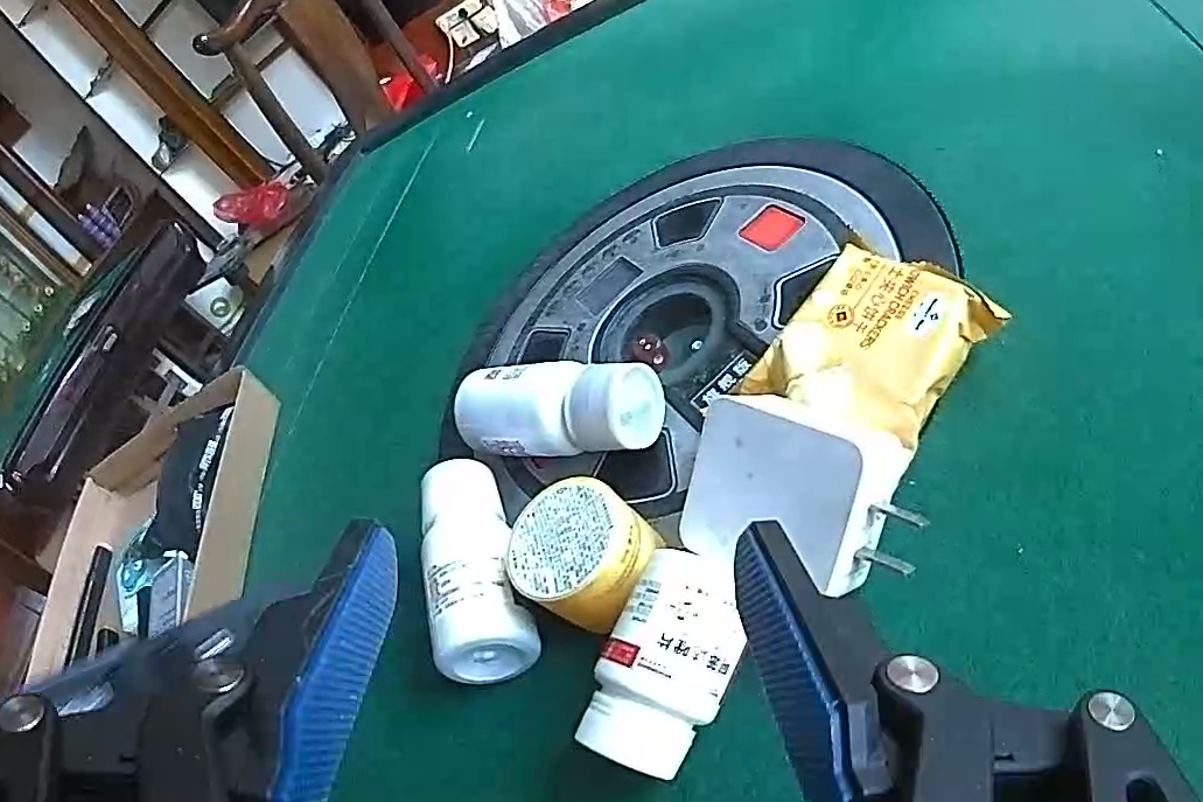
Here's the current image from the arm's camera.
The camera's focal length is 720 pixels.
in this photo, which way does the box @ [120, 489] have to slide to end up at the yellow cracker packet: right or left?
Right
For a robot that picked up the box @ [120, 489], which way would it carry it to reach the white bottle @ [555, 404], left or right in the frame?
Right
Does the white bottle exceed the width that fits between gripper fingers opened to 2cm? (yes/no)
Yes
